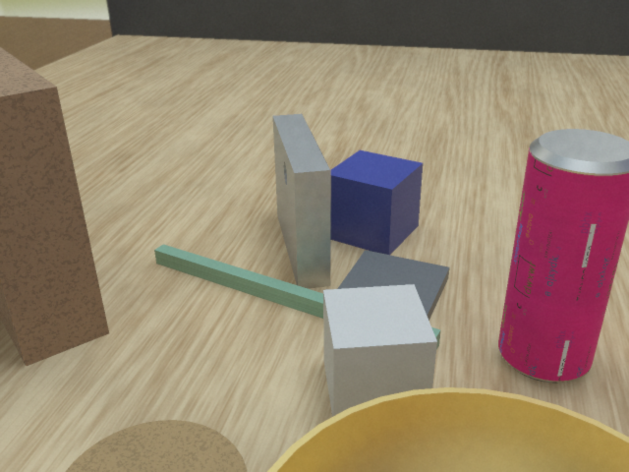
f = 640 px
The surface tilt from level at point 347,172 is 0°.
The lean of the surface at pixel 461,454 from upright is 38°.
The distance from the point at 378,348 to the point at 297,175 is 13.7cm.
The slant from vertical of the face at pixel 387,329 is 90°.
